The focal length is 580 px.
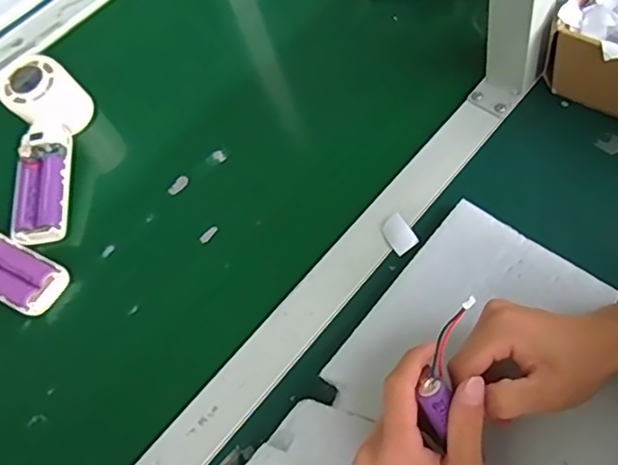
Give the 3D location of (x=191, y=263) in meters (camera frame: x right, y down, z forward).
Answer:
(-0.092, 0.026, 0.506)

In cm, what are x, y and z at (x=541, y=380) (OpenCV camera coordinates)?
(13.2, 8.4, 31.1)

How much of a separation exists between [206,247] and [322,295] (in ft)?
0.372

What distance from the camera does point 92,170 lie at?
0.603 metres

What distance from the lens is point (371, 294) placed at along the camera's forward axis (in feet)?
1.464

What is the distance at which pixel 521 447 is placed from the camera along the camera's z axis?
1.187ft

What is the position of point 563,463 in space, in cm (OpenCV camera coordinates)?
(16.5, 15.0, 35.1)

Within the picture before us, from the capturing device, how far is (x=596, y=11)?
0.445 metres

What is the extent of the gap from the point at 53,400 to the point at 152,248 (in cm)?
13.4

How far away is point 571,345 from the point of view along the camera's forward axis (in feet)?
1.058

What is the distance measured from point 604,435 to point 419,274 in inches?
6.76

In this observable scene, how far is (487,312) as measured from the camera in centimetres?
34.7

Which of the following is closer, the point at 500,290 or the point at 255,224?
the point at 500,290

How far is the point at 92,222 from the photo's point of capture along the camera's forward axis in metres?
0.562

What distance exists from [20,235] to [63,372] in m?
0.128

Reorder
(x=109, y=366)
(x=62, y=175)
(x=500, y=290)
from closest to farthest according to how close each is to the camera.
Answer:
1. (x=500, y=290)
2. (x=109, y=366)
3. (x=62, y=175)

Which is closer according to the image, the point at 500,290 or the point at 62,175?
the point at 500,290

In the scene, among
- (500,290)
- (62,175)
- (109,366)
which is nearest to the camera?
(500,290)

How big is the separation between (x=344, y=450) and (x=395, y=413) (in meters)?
0.091

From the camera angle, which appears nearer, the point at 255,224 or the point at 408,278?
the point at 408,278

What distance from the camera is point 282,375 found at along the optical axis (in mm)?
437

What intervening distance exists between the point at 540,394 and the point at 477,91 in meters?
0.300

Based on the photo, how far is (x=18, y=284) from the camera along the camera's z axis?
19.98 inches
